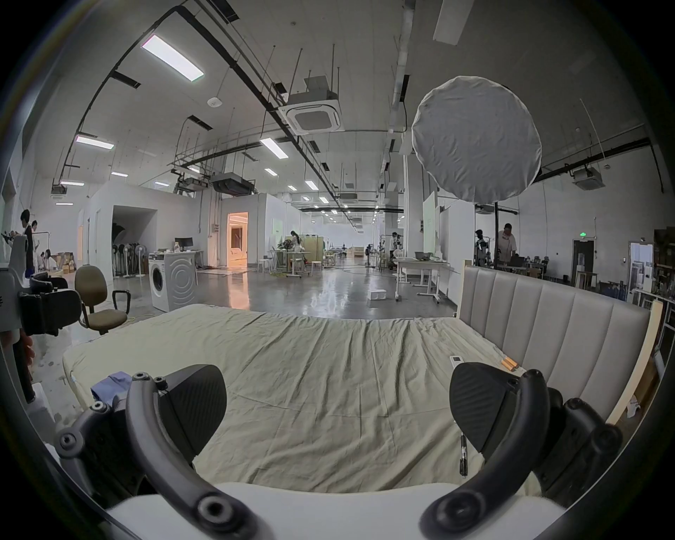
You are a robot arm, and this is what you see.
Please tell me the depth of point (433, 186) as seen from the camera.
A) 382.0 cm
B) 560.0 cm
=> B
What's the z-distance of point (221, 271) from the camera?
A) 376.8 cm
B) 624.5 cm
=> B
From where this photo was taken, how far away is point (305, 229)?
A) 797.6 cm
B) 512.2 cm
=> A
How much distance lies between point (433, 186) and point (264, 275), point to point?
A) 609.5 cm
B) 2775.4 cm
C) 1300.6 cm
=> A
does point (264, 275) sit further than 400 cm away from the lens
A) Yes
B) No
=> A
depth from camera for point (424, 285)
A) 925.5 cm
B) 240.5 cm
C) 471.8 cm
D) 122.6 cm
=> C
